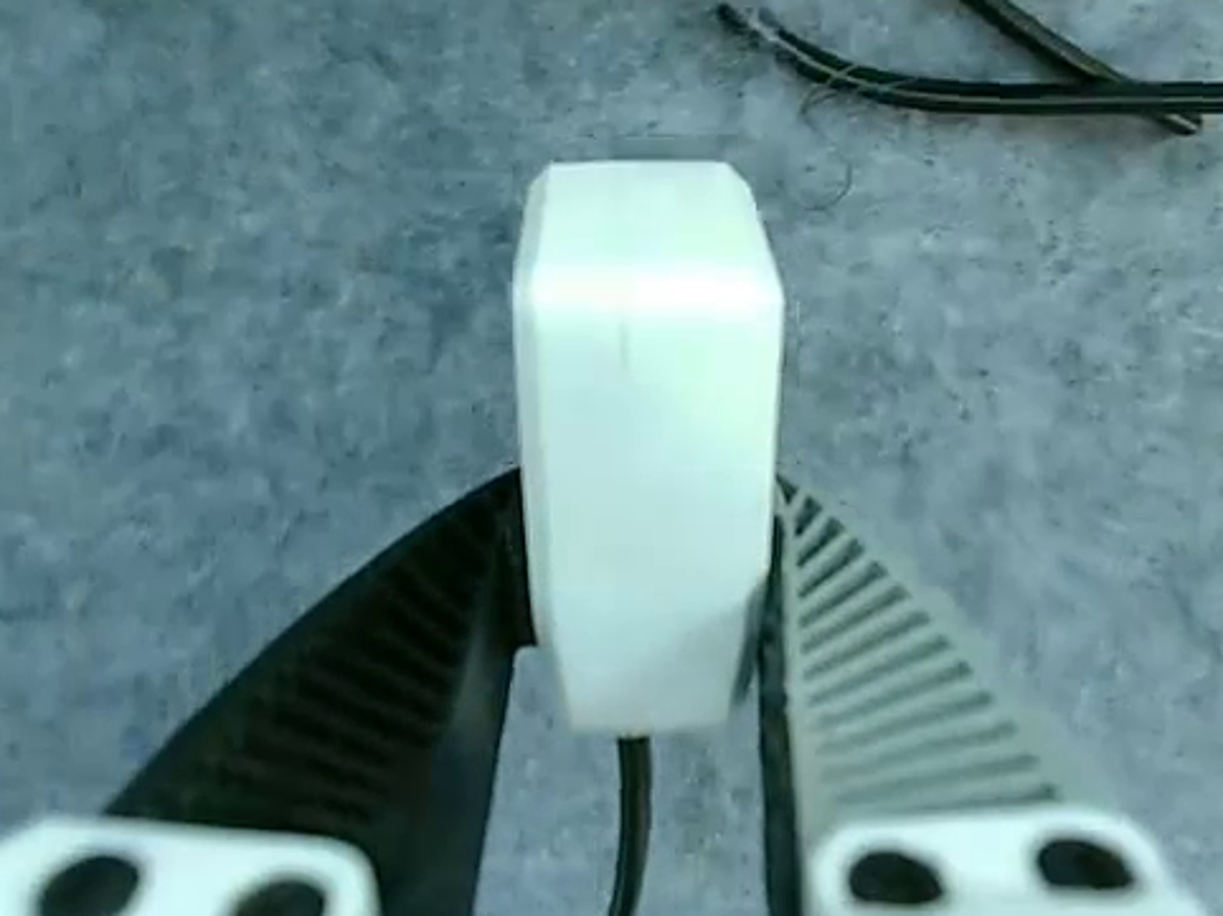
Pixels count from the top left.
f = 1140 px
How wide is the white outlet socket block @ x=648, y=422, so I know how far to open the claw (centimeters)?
2.3 centimeters
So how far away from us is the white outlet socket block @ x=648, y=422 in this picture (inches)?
4.0 inches
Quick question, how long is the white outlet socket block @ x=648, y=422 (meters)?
0.059 meters
